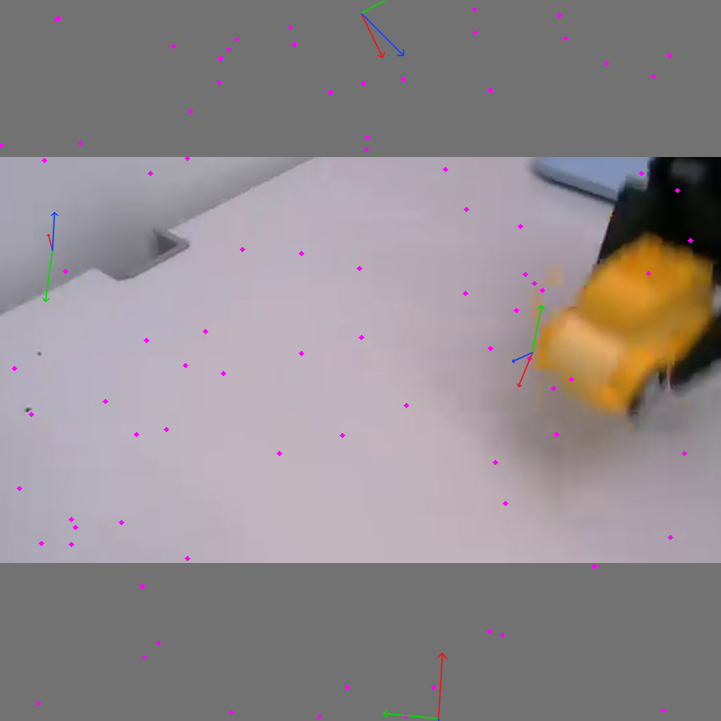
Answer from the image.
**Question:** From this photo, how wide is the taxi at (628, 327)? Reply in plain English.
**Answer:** Maybe 5.6 cm.

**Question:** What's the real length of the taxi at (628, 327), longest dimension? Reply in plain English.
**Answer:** Maybe 9.0 cm.

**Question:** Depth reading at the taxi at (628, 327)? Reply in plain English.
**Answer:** Close to 22.6 cm.

